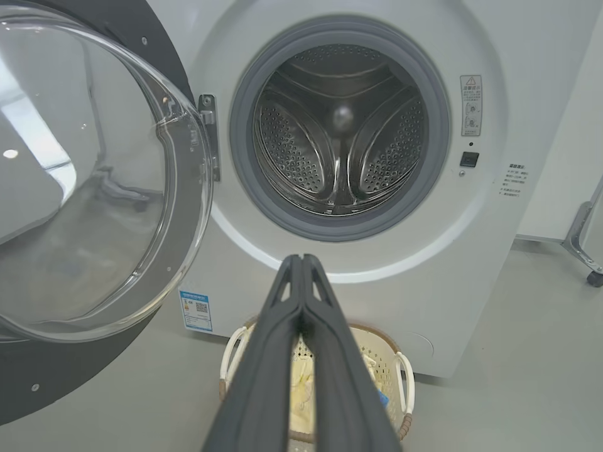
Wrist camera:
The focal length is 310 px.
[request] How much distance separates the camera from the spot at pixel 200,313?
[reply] Around 26.0in
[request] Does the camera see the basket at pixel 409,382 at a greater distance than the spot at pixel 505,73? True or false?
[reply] True
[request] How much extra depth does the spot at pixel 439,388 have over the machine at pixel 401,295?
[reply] Around 3.3in
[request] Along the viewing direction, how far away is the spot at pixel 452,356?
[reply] Around 23.3in
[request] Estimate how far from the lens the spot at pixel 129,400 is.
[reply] Around 22.4in
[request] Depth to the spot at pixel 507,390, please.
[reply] Around 25.0in
